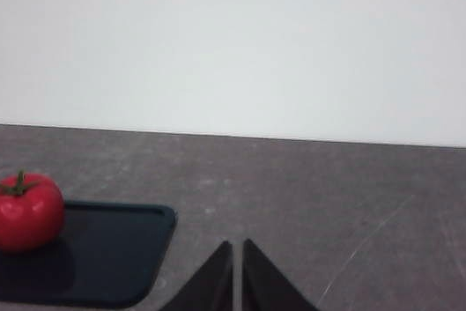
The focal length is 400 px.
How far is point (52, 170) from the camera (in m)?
0.575
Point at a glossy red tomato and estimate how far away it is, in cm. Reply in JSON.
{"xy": [21, 211], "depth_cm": 36.1}
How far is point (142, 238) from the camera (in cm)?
42.3
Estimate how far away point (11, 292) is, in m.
0.342
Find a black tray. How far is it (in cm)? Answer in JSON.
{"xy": [113, 255], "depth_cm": 39.4}
